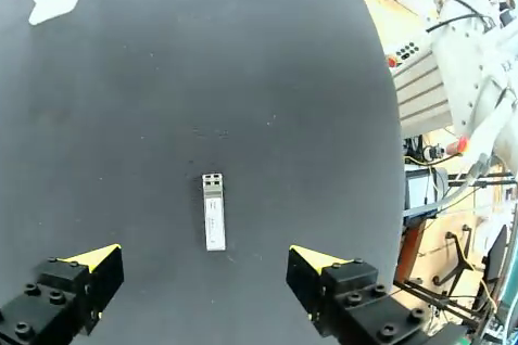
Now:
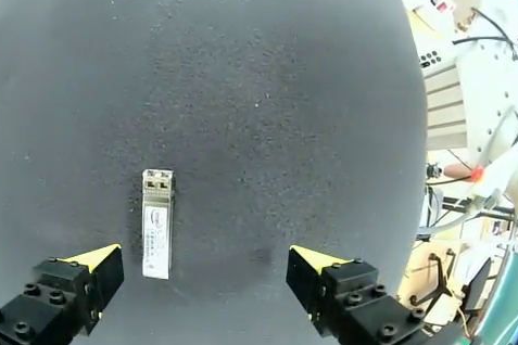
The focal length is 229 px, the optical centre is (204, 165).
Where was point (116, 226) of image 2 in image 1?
[183, 218]
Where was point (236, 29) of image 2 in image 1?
[247, 71]
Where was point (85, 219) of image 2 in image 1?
[158, 217]
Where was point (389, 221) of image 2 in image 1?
[377, 191]
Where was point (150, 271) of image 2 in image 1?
[212, 245]
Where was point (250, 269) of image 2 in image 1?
[280, 235]
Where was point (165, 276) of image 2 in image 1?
[223, 247]
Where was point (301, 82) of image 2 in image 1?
[296, 103]
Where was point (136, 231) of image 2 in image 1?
[198, 219]
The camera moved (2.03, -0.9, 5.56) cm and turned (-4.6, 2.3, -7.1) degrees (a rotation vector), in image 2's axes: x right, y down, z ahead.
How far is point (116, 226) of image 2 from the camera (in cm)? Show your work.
In image 1: (183, 218)
Lens distortion: too large to triangulate
Depth by eye: about 11.0 cm
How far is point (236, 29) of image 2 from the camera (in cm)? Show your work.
In image 1: (247, 71)
Lens distortion: too large to triangulate
Depth by eye: about 11.5 cm
